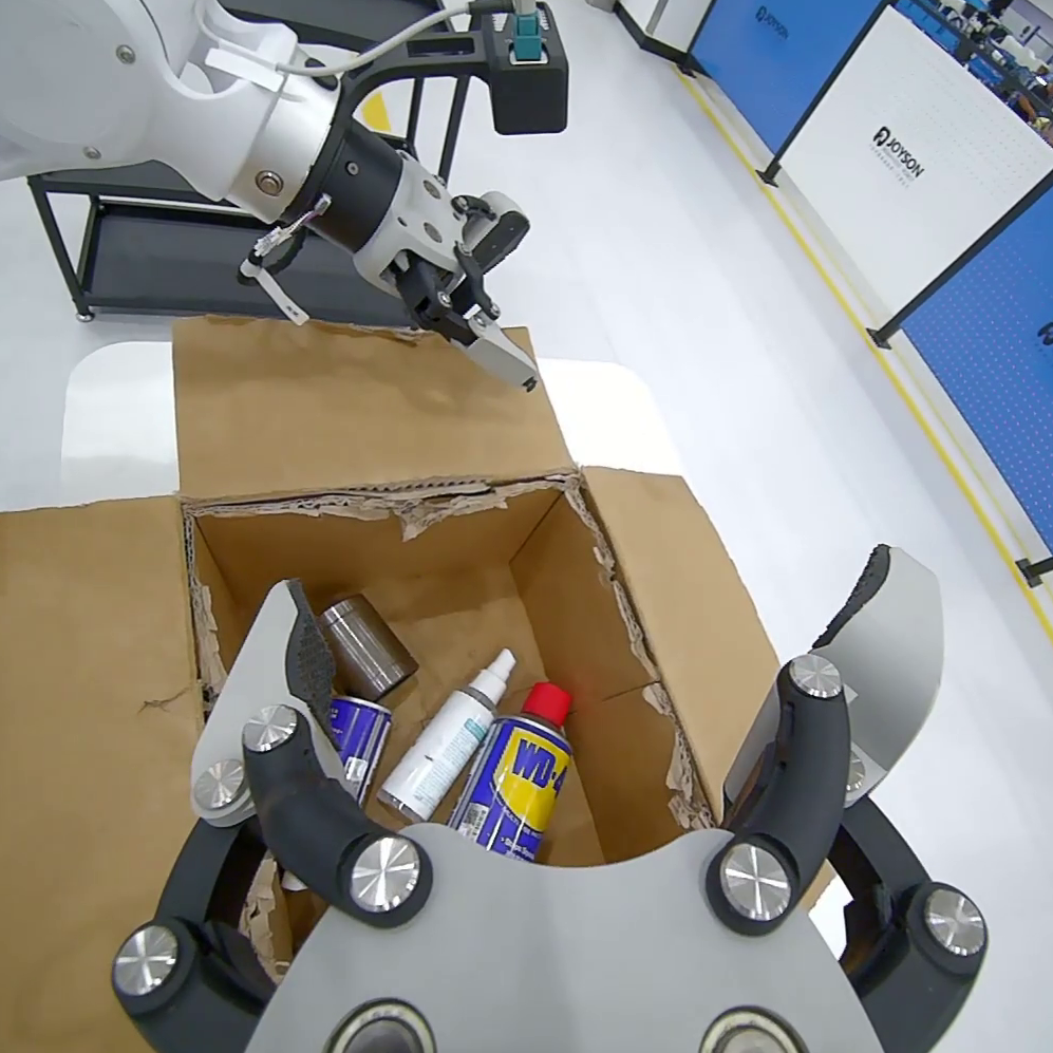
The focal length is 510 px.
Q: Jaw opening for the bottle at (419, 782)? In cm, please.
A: 3.7 centimeters.
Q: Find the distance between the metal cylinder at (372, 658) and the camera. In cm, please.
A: 35.5 centimeters.
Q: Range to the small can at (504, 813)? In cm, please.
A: 32.7 centimeters.
